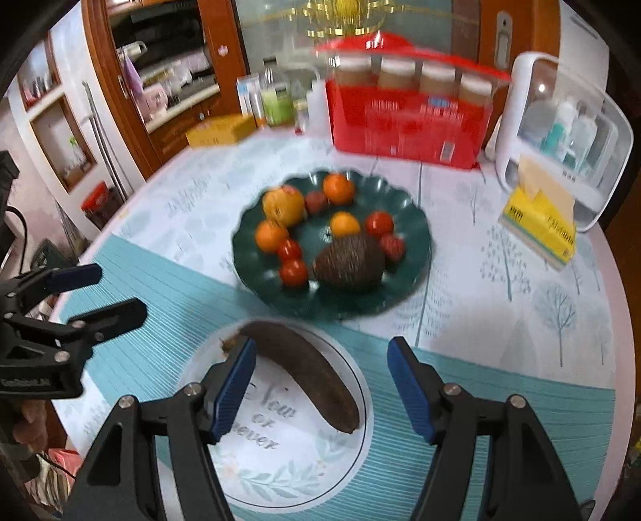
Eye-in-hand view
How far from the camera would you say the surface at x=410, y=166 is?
About 39.3 centimetres

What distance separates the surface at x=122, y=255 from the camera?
About 34.4 centimetres

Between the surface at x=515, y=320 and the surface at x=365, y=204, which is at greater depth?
The surface at x=365, y=204

